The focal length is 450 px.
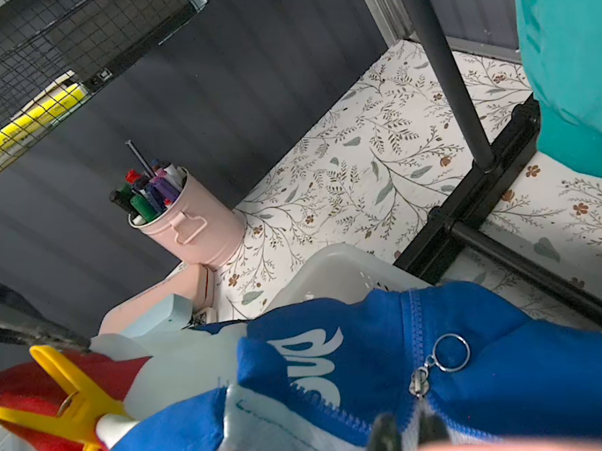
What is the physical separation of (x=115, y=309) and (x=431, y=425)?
2.267ft

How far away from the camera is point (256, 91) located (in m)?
0.76

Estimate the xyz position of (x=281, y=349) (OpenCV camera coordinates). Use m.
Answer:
(-0.007, 0.060, 0.257)

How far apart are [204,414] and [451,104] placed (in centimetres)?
33.9

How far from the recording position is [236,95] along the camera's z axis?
2.465ft

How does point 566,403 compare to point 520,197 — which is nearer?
point 566,403

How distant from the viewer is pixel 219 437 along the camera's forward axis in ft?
0.56

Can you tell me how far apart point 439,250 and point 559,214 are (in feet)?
0.42

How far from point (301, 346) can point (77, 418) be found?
97mm

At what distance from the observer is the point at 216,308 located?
650mm

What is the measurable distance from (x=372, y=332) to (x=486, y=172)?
0.27 m

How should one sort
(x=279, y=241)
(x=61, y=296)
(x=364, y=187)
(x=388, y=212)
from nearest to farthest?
(x=388, y=212), (x=364, y=187), (x=279, y=241), (x=61, y=296)

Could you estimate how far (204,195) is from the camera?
660 millimetres

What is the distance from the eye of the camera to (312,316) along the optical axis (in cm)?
27.7

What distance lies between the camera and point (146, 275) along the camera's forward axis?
804 mm

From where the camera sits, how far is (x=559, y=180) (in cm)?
43.8

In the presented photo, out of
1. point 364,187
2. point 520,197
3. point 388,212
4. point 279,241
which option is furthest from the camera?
point 279,241

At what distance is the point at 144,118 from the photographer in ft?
2.33

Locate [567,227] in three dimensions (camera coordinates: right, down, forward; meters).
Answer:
(0.264, 0.003, 0.407)

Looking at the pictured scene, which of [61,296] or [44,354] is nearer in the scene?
[44,354]

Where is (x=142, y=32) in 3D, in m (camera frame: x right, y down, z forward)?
(-0.159, -0.192, 0.523)

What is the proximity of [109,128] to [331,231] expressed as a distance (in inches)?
13.13

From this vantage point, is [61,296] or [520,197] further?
[61,296]
